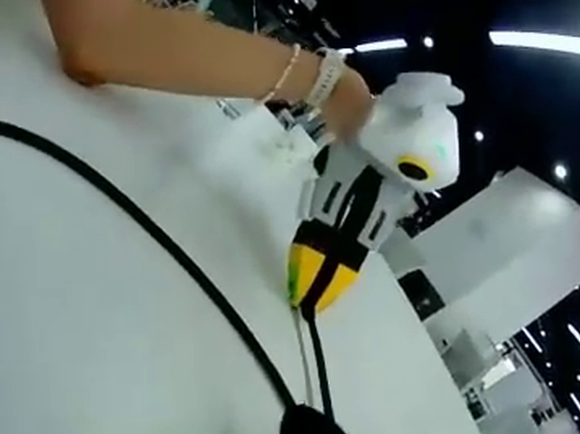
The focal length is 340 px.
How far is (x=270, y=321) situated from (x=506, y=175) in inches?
151.21

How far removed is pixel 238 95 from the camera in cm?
27.4

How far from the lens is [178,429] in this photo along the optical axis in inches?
3.92

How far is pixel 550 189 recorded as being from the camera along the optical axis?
2650mm

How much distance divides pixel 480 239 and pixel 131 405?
3316mm

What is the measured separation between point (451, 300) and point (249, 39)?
286.9cm

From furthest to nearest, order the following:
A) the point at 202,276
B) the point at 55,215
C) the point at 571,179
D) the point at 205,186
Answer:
the point at 571,179
the point at 205,186
the point at 202,276
the point at 55,215

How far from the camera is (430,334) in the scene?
8.862 ft

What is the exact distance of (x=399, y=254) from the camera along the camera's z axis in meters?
1.704

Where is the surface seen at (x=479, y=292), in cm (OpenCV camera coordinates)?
(162.7, 59.5, 256.5)

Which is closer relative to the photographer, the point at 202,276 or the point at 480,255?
the point at 202,276

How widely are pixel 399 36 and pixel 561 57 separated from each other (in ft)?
8.577

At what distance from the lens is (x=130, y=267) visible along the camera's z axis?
14.4cm

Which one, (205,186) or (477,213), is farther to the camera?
(477,213)

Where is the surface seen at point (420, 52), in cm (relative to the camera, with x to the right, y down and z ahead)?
(166.3, -240.6, 411.5)

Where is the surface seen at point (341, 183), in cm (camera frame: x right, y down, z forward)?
(3.9, -2.7, 26.3)

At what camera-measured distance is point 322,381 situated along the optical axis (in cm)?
19.7

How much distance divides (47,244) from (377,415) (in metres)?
0.270

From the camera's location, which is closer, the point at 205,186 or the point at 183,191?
the point at 183,191

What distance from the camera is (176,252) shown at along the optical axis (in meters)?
0.179

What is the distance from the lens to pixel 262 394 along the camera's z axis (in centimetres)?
15.4

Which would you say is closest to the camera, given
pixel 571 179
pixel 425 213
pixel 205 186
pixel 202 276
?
pixel 202 276

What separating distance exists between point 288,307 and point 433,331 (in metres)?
2.898
